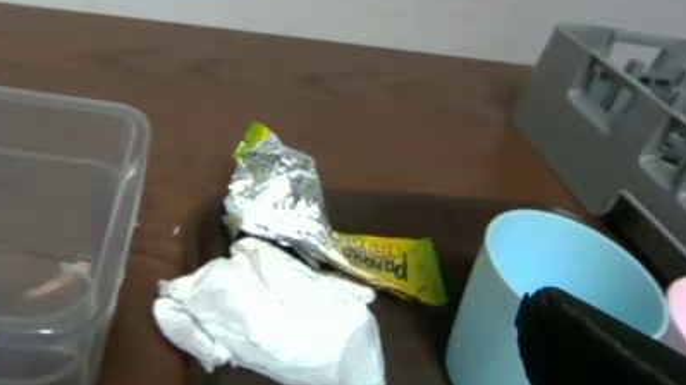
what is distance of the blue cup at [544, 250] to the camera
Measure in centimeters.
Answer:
27.5 centimeters
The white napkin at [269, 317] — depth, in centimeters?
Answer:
27.4 centimeters
